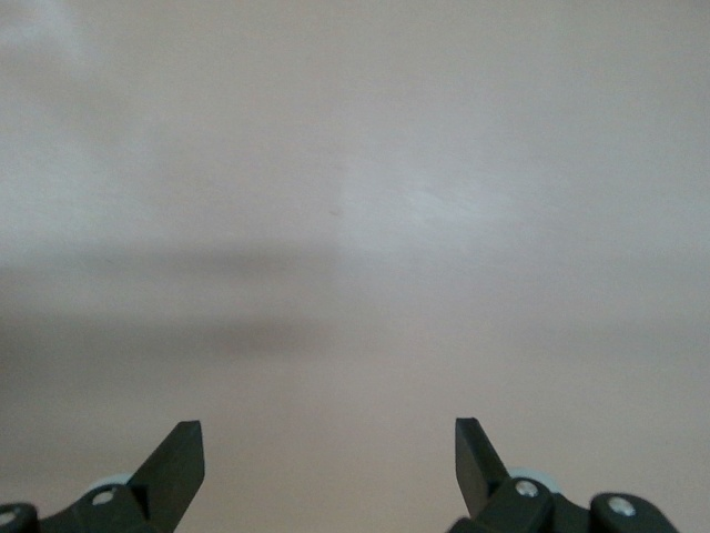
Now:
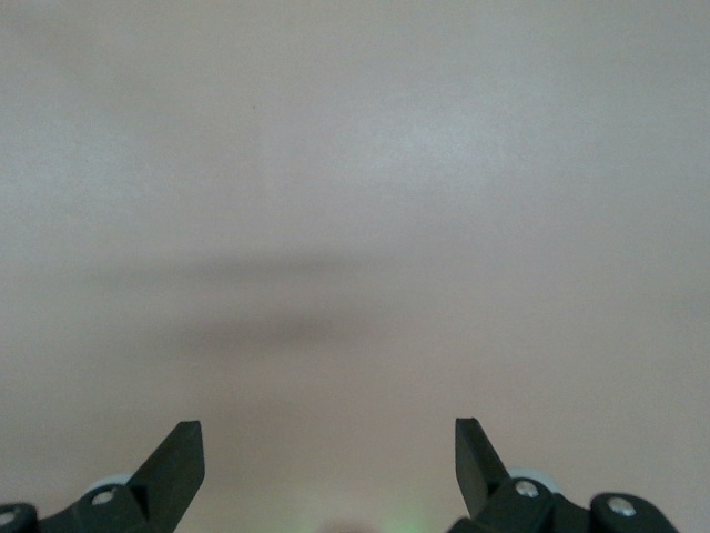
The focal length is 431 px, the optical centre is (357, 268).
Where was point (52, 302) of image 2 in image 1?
[33, 442]
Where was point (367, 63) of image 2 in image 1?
[475, 177]
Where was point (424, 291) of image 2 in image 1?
[518, 450]
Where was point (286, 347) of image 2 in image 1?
[341, 511]
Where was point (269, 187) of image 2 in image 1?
[340, 314]
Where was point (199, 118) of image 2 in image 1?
[260, 224]
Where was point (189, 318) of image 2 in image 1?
[217, 470]
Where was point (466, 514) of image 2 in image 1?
on the gripper
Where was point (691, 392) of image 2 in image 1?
out of view
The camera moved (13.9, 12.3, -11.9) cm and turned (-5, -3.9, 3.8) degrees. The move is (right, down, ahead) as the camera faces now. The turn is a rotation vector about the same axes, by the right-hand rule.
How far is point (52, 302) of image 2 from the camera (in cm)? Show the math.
Match in image 1: (33, 442)
Lens distortion: small
With the camera's turn undone = (33, 442) rotated by (5, 3.9, -3.8) degrees = (96, 411)
Parallax in y = 411 - 302 = 109 px
Pixels from centre = 411 - 268 = 143 px
Depth = (focal length * move down - pixels from centre * move ahead) / parallax = (431 * 12.3 - 143 * (-11.9)) / 109 = (5301.3 - (-1701.7)) / 109 = 7003 / 109 = 64.2 cm
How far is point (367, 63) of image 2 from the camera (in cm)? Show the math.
Match in image 1: (475, 177)
Lens distortion: small
With the camera's turn undone = (475, 177) rotated by (5, 3.9, -3.8) degrees = (503, 125)
Parallax in x = 503 - 367 = 136 px
Pixels from centre = 503 - 357 = 146 px
Depth = (focal length * move right - pixels from centre * move ahead) / parallax = (431 * 13.9 - 146 * (-11.9)) / 136 = (5990.9 - (-1737.4)) / 136 = 7728.3 / 136 = 56.8 cm
